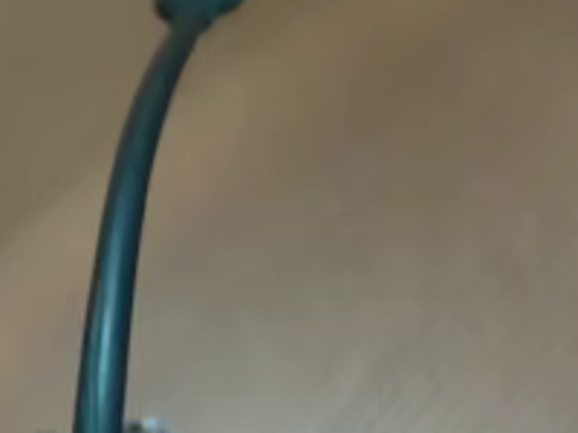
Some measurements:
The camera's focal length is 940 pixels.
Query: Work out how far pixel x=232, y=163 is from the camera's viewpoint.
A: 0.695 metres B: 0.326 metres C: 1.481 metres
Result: A
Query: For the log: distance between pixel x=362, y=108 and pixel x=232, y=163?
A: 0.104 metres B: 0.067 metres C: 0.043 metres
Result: A
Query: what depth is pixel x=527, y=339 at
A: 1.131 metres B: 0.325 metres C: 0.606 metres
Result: C
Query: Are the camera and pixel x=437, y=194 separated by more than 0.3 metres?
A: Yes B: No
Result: A
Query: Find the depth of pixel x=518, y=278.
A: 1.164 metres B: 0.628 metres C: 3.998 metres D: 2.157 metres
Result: B
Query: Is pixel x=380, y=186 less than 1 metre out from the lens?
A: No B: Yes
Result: B
